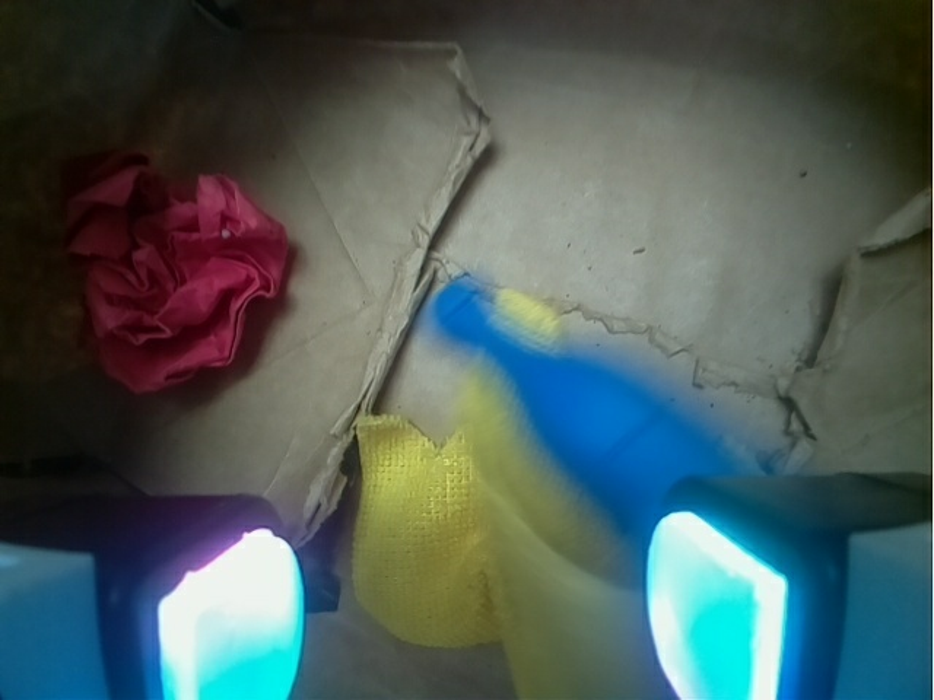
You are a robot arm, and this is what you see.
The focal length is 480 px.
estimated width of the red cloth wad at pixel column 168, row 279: 5.2 centimetres
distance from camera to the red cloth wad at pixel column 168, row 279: 12.4 centimetres
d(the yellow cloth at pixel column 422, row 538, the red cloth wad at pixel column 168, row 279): 9.4 centimetres
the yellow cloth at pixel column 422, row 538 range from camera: 12.1 centimetres
